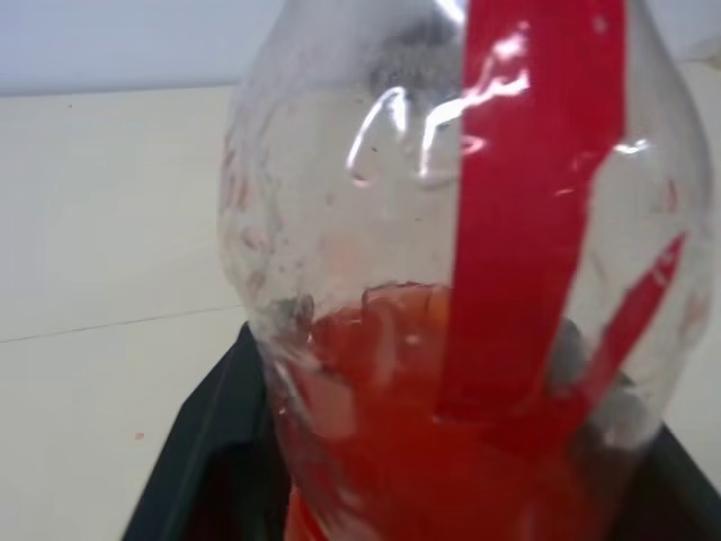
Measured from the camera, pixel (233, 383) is 2.7 in away.
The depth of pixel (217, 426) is 2.5 in.
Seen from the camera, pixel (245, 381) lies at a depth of 2.7 in.
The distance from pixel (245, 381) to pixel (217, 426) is 0.3 in.
